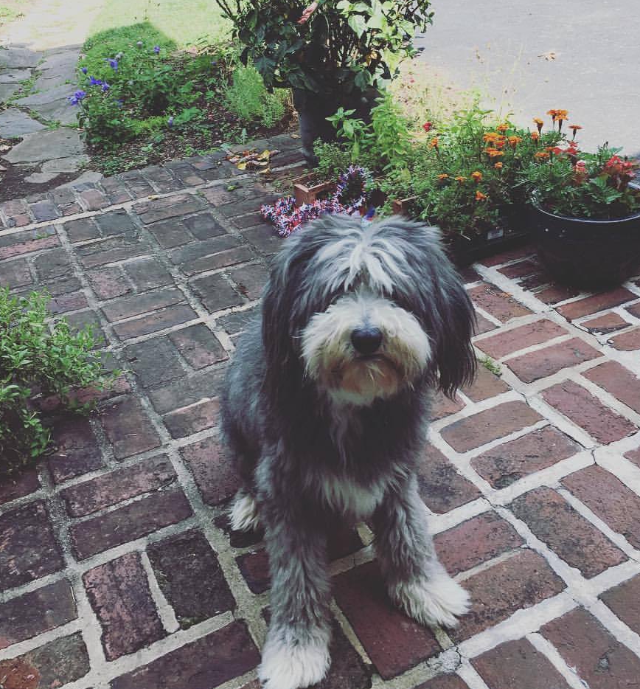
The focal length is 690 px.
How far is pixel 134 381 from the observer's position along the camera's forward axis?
10.8ft

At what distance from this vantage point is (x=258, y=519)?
2.47 m

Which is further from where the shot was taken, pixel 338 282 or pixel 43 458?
pixel 43 458

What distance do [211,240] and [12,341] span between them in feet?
5.72

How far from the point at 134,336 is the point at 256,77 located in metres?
3.23

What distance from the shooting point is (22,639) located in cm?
220

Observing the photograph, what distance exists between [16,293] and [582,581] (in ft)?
10.9

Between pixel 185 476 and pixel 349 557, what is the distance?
2.51ft

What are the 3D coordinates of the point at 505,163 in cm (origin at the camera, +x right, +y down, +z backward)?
(106, -103, -386)

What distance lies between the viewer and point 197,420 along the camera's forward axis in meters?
3.02

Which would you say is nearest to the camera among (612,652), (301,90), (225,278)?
(612,652)

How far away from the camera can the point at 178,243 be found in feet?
14.3

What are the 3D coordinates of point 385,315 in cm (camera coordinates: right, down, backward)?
(16, -7, -164)

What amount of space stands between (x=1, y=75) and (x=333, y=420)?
7.64 metres

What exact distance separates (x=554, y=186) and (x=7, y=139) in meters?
4.85

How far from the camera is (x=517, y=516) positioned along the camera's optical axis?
2.46 metres

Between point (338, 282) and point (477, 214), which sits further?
point (477, 214)

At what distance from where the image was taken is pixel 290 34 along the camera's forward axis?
14.6ft

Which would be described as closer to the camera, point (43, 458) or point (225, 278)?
point (43, 458)

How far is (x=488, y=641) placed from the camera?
2.07 m

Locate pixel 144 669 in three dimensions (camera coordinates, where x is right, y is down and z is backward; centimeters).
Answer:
(-52, 97, -208)

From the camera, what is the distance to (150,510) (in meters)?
2.61

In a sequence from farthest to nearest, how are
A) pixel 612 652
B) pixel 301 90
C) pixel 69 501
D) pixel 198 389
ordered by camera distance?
pixel 301 90 > pixel 198 389 > pixel 69 501 > pixel 612 652
